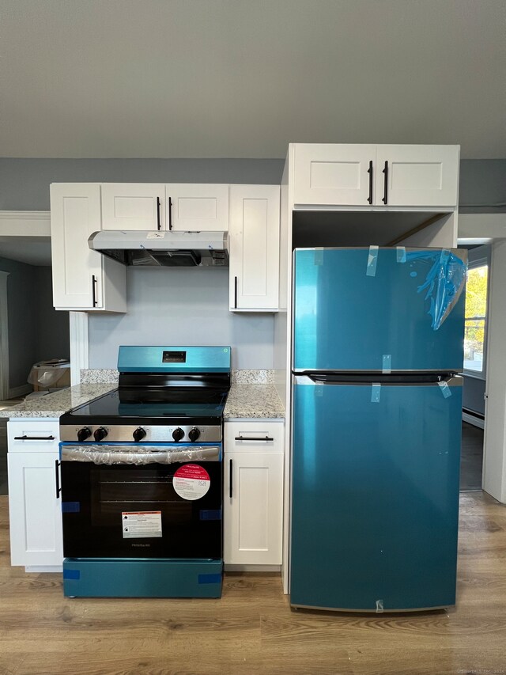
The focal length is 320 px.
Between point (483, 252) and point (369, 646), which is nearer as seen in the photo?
point (369, 646)

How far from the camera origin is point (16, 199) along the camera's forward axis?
2426 mm

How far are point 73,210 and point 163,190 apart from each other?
0.60 meters

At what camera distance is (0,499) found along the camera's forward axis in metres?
2.59

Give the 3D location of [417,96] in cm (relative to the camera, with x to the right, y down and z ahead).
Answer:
(95, -139, 182)

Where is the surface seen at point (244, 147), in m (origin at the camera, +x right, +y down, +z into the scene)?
(-0.06, -1.37, 2.29)

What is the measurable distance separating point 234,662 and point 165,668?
293 mm

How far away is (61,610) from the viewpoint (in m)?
1.63

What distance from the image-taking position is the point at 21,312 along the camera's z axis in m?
6.25

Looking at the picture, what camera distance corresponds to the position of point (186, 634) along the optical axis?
1501 millimetres

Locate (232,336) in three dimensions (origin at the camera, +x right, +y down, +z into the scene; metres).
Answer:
(-0.16, -0.01, 2.47)

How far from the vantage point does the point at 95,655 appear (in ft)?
4.62

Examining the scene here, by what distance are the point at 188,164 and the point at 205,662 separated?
9.69ft

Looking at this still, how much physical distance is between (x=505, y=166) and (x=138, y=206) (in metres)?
2.83

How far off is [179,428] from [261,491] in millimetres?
589

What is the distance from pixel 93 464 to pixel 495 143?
11.0 ft

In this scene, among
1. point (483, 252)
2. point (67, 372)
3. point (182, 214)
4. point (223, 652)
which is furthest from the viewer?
point (67, 372)

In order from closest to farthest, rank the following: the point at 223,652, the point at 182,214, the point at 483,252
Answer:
the point at 223,652, the point at 182,214, the point at 483,252

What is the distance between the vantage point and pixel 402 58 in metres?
1.56

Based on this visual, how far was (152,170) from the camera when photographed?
7.99ft

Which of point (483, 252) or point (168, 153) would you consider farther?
point (483, 252)

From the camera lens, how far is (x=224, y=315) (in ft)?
8.08
